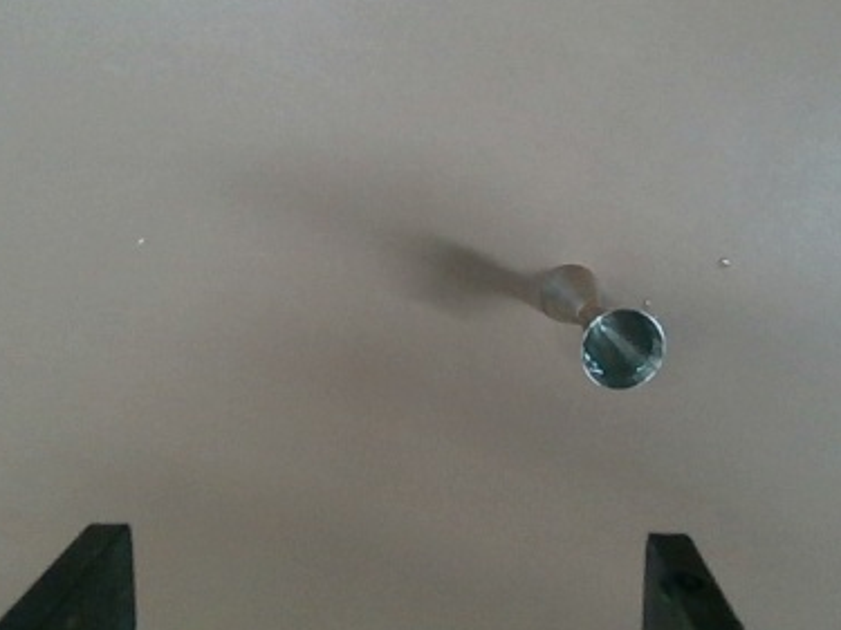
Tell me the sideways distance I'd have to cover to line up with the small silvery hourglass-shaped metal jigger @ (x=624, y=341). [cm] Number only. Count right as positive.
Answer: 11.2
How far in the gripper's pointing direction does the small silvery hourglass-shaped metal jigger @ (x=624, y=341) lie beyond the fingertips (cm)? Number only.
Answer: 33.0
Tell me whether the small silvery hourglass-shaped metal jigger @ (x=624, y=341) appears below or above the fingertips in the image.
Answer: above
